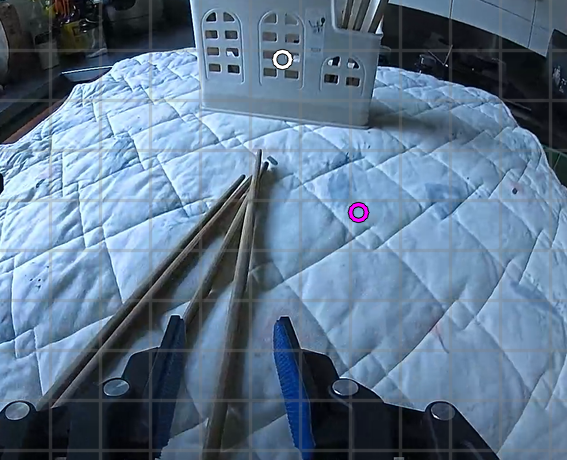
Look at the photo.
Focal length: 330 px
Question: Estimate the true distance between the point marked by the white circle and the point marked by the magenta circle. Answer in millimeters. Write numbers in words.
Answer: one hundred seventy-four millimetres

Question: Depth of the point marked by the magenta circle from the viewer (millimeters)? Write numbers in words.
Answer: two hundred forty-two millimetres

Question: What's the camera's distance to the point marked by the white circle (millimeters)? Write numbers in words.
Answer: three hundred one millimetres

